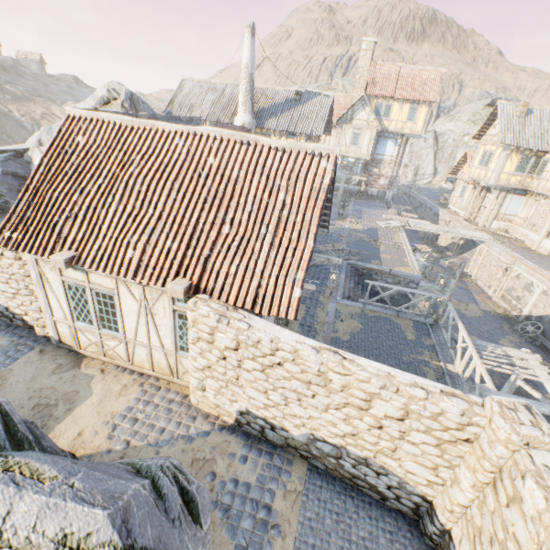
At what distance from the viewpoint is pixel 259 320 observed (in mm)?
5767

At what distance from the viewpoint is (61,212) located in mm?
7431

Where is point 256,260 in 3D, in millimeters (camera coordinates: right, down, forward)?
(-398, -313, 6440)

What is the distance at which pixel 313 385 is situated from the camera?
5439 millimetres

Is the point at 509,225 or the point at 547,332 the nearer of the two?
the point at 547,332

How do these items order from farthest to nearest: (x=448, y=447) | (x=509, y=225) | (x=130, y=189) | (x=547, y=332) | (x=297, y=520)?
1. (x=509, y=225)
2. (x=547, y=332)
3. (x=130, y=189)
4. (x=297, y=520)
5. (x=448, y=447)

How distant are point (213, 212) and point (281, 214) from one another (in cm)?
160

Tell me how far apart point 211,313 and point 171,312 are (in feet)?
4.96

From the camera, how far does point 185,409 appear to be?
7.20m

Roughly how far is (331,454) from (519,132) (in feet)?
94.9

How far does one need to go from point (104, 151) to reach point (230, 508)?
894 centimetres

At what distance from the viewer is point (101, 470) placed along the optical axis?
331 cm

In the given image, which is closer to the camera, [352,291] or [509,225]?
[352,291]

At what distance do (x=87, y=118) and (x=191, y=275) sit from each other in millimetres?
5958

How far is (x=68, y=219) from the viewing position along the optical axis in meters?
7.39

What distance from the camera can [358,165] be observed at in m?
32.9

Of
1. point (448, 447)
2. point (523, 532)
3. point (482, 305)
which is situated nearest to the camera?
point (523, 532)

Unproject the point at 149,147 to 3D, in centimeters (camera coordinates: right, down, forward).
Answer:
(-331, -335, 788)

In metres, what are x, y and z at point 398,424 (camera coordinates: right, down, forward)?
(2.11, 2.55, 4.91)

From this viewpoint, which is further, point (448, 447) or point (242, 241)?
point (242, 241)

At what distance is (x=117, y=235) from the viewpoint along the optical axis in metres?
7.03

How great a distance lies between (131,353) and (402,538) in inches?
284

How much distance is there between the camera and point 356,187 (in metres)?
33.6
